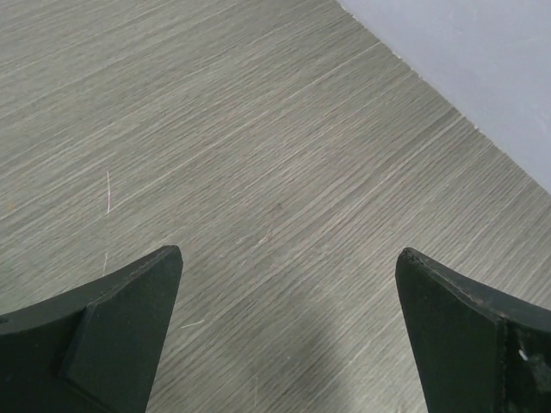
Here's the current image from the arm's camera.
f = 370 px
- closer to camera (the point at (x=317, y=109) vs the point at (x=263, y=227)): The point at (x=263, y=227)
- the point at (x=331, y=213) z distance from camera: 0.234 metres
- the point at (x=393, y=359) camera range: 0.201 metres
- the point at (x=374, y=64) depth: 0.290 metres
